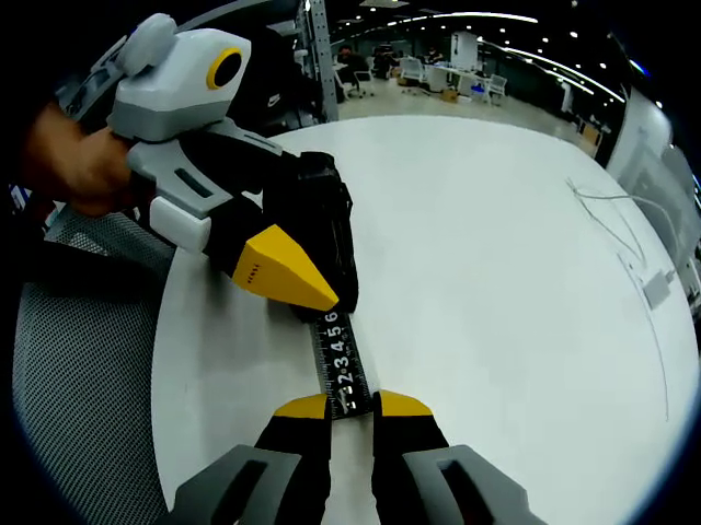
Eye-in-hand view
3D distance between the blade located at (x=337, y=354) and the case located at (x=326, y=213) = 7.9 centimeters
line length the spot at (x=429, y=308) to the spot at (x=383, y=406) = 8.4 centimeters
sensor-to-case located at (x=326, y=213) distance = 11.4 centimeters
the blade located at (x=337, y=354) depth estimate = 13.1 centimeters
the spot at (x=526, y=202) → the spot at (x=514, y=343) length = 19.3 centimeters
the spot at (x=386, y=203) camera depth = 21.8 centimeters
